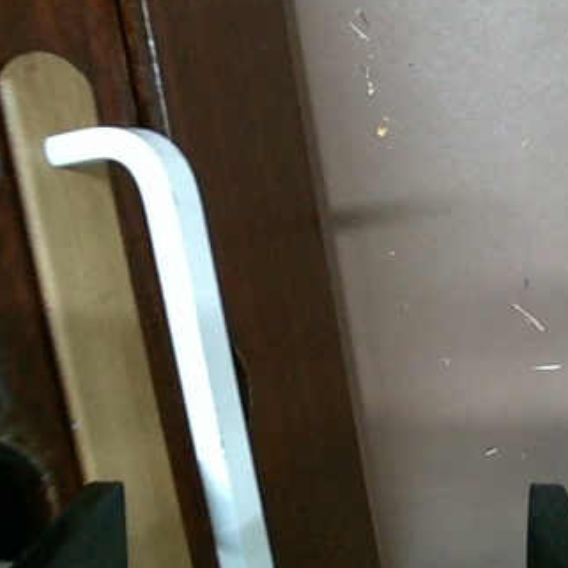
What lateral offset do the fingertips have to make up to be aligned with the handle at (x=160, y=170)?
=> Left 0.037 metres.
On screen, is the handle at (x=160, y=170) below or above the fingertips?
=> Above.
